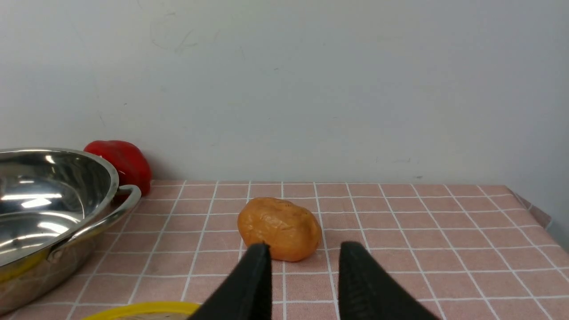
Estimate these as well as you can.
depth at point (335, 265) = 17.0 inches
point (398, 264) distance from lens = 16.9 inches
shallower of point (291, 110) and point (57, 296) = Point (57, 296)
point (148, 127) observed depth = 22.7 inches
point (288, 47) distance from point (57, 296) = 15.2 inches
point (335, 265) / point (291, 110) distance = 9.2 inches
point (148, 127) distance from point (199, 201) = 5.2 inches
